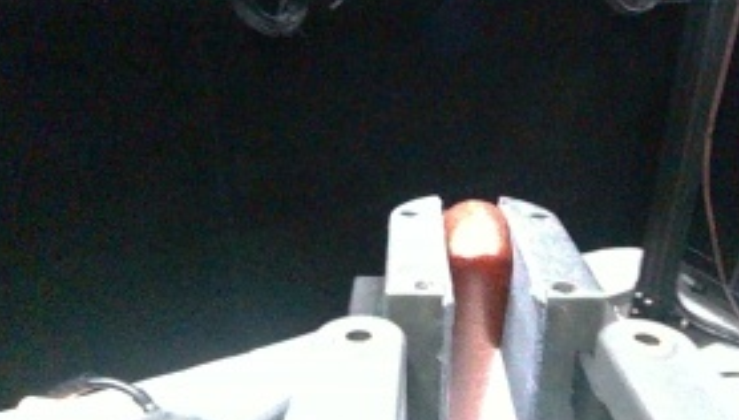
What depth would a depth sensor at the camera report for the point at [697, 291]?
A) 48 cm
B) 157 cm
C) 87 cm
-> B) 157 cm
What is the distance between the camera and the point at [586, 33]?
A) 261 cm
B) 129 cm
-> B) 129 cm
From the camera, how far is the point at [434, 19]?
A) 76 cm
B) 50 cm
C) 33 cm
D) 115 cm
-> D) 115 cm
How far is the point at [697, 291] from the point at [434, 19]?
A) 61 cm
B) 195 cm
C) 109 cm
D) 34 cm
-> C) 109 cm
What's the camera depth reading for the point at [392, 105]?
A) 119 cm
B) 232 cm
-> A) 119 cm
